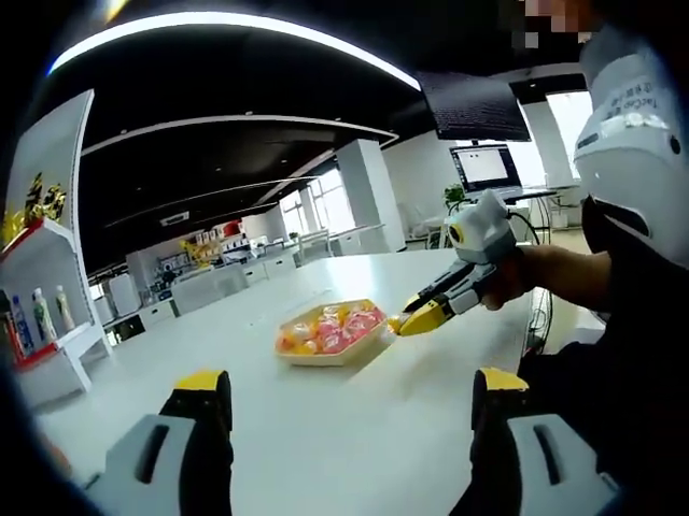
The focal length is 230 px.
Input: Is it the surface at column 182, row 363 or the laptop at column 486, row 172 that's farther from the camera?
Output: laptop at column 486, row 172
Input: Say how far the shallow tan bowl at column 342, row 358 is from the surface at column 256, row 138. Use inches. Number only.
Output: 150.7
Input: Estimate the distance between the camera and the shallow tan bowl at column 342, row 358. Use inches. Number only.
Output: 11.7
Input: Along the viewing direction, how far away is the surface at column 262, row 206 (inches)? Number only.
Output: 232.9
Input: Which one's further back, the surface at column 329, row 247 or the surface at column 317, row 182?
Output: surface at column 317, row 182
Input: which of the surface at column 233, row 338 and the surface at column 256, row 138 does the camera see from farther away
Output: surface at column 256, row 138
